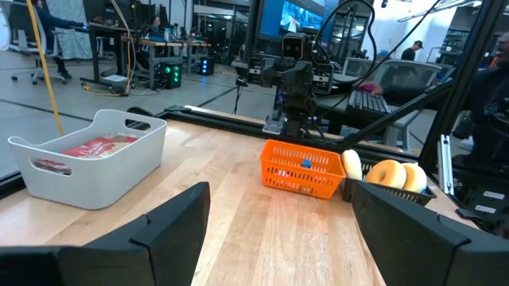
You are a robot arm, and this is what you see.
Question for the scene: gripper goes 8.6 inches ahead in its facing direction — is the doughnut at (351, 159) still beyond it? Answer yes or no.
Yes
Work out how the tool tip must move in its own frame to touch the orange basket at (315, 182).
Move the gripper 3.6 inches right, 6.3 inches down and 12.1 inches forward.
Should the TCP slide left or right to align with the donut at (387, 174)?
Hmm, right.
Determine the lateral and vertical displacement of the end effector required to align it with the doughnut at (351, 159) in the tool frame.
The alignment correction needed for the doughnut at (351, 159) in gripper coordinates is 6.3 inches right and 5.0 inches down.
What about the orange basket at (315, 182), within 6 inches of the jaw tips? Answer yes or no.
No
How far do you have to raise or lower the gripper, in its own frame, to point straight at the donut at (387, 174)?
In the gripper frame, the vertical correction needed to align with the donut at (387, 174) is 6.1 inches down.
